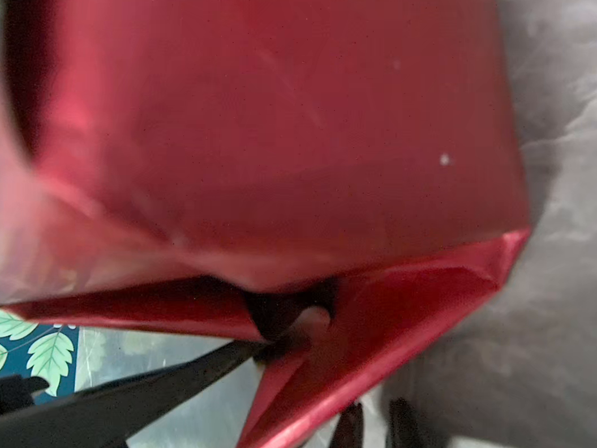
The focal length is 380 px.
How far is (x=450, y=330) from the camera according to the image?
87 millimetres

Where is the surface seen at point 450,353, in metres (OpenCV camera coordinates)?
(0.037, 0.029, 0.087)

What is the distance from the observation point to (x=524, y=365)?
2.81 inches

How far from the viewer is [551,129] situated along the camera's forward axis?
67 mm

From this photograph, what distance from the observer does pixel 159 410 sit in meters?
0.114

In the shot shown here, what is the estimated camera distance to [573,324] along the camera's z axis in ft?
0.209

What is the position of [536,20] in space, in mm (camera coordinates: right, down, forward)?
(50, -40, 70)

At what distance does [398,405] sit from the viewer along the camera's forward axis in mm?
92

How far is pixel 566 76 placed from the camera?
0.065 m

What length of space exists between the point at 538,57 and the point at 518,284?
0.045 m

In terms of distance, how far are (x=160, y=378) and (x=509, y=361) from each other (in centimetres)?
9.2

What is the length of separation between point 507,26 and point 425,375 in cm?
8.0

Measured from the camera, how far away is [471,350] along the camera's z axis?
0.082 m

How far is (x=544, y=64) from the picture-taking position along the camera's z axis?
6.9 cm

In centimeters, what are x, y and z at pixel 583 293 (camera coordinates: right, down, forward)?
(5.3, 1.2, 6.2)

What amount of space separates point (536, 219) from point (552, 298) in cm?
1.5
